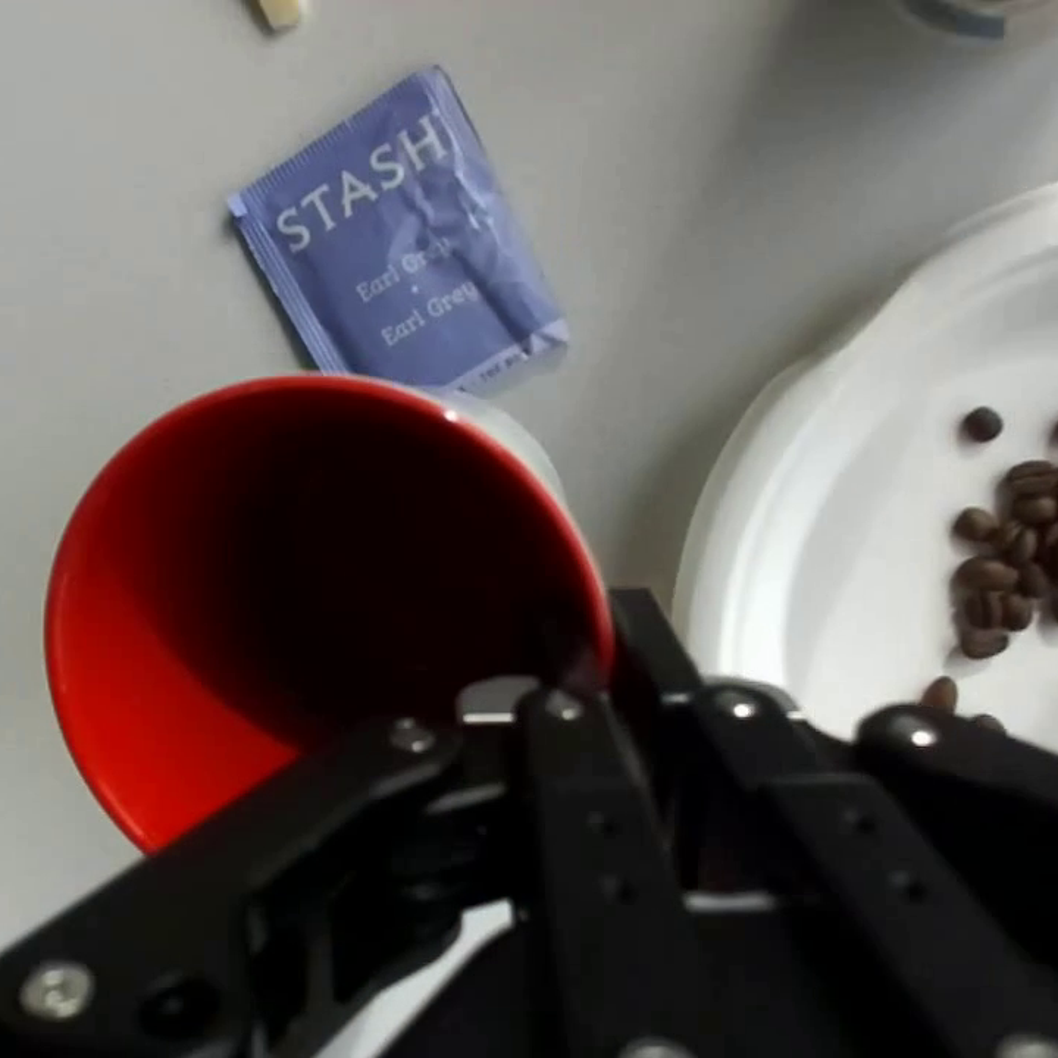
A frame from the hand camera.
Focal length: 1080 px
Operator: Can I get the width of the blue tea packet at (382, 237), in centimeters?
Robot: 6 cm
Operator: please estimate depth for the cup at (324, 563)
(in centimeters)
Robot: 24 cm
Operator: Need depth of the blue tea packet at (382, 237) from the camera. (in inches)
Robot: 11 in
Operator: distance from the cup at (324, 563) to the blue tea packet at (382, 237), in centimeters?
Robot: 9 cm
